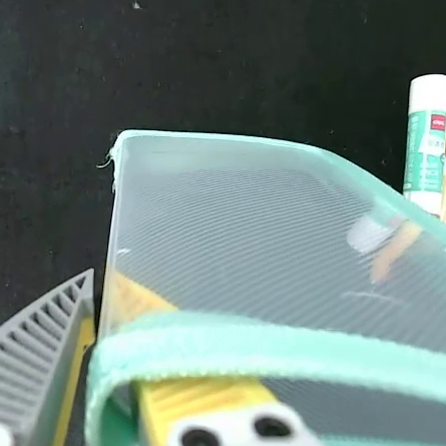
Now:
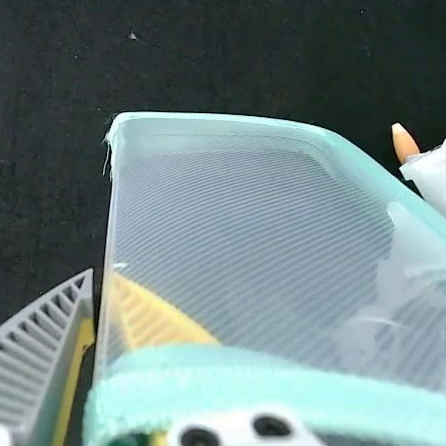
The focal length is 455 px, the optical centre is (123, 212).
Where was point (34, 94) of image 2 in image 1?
[41, 63]
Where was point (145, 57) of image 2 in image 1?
[148, 26]
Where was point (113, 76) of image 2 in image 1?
[117, 45]
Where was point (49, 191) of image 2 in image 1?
[57, 157]
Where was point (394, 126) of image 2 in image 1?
moved
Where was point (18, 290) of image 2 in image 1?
[30, 249]
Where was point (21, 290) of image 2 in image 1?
[33, 249]
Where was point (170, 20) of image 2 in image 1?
out of view
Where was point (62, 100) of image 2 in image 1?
[68, 69]
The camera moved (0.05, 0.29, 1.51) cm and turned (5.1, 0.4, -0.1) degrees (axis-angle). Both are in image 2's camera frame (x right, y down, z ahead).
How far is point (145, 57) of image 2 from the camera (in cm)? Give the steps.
In image 1: (148, 26)
Lens distortion: small
Without the rotation = (148, 26) rotated by (-5.1, -0.4, 0.1) degrees = (144, 72)
Parallax in y = 72 - 57 = 15 px
Pixels from centre = 72 - 212 = -140 px
Depth = (focal length · move down - pixels from centre · move ahead) / parallax = (455 · 0.29 - (-140) · 1.51) / 15 = (131.95 - (-211.4)) / 15 = 343.35 / 15 = 22.9 cm
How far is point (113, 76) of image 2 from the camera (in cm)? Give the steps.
In image 1: (117, 45)
Lens distortion: small
Without the rotation = (117, 45) rotated by (-5.1, -0.4, 0.1) degrees = (114, 90)
Parallax in y = 90 - 76 = 14 px
Pixels from centre = 90 - 212 = -122 px
Depth = (focal length · move down - pixels from centre · move ahead) / parallax = (455 · 0.29 - (-122) · 1.51) / 14 = (131.95 - (-184.22)) / 14 = 316.17 / 14 = 22.6 cm
